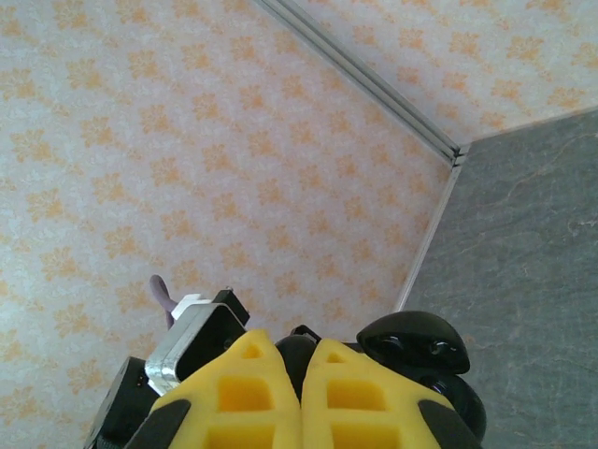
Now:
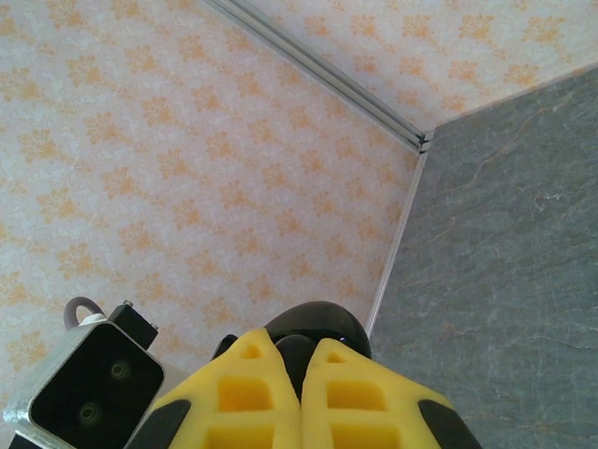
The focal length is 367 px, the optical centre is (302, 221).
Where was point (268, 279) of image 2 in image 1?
[295, 275]
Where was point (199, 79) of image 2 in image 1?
[247, 78]
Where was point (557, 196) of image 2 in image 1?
[592, 223]
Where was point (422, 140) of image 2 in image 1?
[457, 153]
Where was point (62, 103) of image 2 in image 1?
[120, 93]
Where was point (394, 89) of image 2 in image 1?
[434, 101]
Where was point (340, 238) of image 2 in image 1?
[367, 242]
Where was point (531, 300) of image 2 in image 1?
[555, 322]
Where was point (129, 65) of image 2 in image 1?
[184, 61]
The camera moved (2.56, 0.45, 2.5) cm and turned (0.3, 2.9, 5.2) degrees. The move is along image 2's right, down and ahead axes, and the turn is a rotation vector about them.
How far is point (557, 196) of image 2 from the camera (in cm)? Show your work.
In image 1: (592, 223)
Lens distortion: small
With the camera's turn undone = (592, 223) rotated by (-0.3, -2.9, -5.2) degrees = (562, 200)
Shift in x = 562 - 557 = 5 px, too small to triangulate
Depth by eye ≈ 51.2 cm
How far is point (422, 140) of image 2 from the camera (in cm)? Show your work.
In image 1: (457, 153)
Lens distortion: small
With the camera's turn undone = (457, 153) rotated by (-0.3, -2.9, -5.2) degrees = (429, 144)
Shift in x = 429 - 422 = 7 px, too small to triangulate
Depth by eye ≈ 89.1 cm
